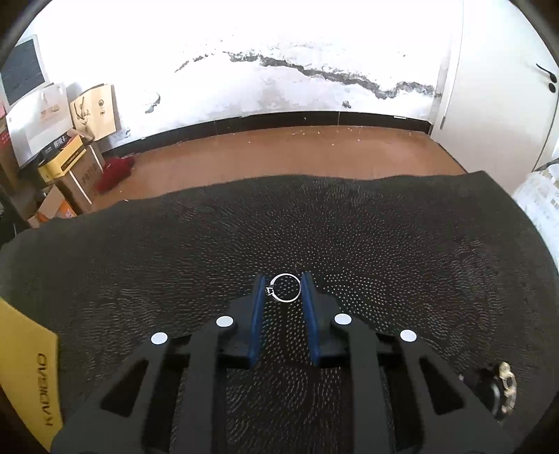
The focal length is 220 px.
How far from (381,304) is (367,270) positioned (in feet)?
0.094

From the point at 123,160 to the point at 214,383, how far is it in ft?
4.670

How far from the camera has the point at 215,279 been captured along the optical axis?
14.6 centimetres

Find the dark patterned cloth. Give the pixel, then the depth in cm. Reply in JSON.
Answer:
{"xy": [384, 244], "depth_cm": 16.2}

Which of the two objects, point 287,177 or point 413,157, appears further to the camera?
point 413,157

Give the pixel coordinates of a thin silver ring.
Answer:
(285, 287)

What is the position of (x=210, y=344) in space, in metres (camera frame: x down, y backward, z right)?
(0.040, -0.062, -0.024)

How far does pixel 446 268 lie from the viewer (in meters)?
0.143

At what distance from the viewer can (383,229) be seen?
0.173 meters

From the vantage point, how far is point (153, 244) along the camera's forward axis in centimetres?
16.7

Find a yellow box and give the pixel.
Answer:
[28,367]

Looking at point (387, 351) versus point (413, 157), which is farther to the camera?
point (413, 157)

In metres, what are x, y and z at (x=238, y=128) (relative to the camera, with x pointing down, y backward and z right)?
(-0.618, -1.233, -0.271)

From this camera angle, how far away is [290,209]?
0.190 meters

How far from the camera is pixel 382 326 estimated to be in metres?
0.120

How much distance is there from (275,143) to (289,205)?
1054mm

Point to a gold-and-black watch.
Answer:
[503,388]

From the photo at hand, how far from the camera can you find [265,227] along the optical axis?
17.6 centimetres

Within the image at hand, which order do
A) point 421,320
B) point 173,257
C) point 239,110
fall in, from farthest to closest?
point 239,110
point 173,257
point 421,320

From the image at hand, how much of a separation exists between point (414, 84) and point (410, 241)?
1.588 metres

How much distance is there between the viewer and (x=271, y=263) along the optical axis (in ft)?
0.508
